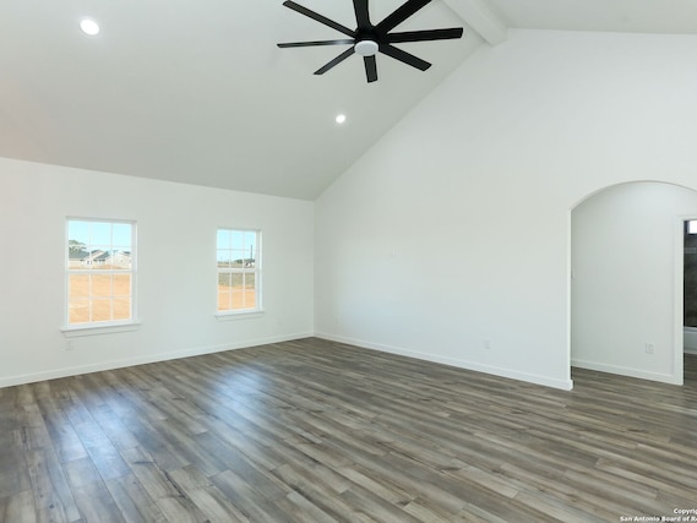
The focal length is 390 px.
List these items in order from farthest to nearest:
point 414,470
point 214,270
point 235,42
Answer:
point 214,270, point 235,42, point 414,470

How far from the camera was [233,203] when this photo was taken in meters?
6.58

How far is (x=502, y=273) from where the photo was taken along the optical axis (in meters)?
5.13

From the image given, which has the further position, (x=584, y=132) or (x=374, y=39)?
(x=584, y=132)

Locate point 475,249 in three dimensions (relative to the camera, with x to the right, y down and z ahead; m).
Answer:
(1.72, -0.17, 5.38)

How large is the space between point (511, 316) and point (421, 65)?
319 cm

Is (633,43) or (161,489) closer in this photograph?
(161,489)

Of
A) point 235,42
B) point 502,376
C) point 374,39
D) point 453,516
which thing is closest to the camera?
point 453,516

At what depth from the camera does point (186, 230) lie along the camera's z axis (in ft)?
19.7

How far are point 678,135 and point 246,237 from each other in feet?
19.4

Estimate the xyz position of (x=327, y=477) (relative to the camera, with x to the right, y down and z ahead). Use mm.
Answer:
(-142, 1442, 2619)

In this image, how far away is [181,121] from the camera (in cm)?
484

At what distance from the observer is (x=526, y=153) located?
4952mm

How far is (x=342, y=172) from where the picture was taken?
23.4 feet

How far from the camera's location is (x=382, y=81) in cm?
539

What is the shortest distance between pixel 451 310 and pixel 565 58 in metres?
3.37

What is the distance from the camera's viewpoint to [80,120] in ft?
14.2

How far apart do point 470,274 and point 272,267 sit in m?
3.53

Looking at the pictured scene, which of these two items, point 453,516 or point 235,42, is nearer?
point 453,516

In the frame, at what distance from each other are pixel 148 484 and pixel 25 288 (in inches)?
138

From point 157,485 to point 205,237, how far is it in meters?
4.32

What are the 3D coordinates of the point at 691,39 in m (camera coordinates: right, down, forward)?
(3.23, -2.10, 3.84)

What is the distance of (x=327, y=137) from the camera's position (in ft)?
20.1
